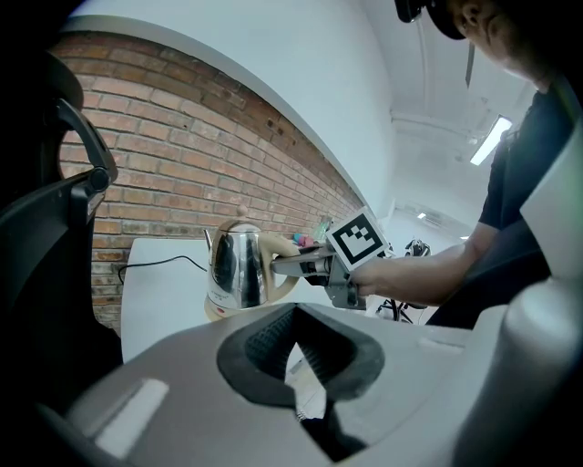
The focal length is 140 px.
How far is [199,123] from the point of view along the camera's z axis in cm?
37.0

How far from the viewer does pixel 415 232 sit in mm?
4707

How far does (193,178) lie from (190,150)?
10.9 cm

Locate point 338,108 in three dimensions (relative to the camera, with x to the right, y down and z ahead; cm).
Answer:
(27.4, -78.9, 66.5)

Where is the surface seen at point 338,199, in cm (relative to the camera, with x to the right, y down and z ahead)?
(46.8, -36.8, 141.7)

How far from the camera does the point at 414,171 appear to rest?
2.41 meters

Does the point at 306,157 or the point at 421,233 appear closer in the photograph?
the point at 306,157

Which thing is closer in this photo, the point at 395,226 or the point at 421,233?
the point at 421,233

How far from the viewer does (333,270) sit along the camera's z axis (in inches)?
7.79

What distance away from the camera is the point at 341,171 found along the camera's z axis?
42.81 inches

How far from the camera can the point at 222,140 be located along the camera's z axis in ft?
1.52

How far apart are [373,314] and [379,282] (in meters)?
2.19

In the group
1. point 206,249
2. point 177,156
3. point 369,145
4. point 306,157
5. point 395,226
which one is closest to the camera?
point 177,156

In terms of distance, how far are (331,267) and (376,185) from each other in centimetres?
225.8

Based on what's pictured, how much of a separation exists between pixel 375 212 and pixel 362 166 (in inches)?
67.22

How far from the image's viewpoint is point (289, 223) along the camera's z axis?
98.3 centimetres

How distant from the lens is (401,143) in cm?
220.7

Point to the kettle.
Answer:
(238,265)
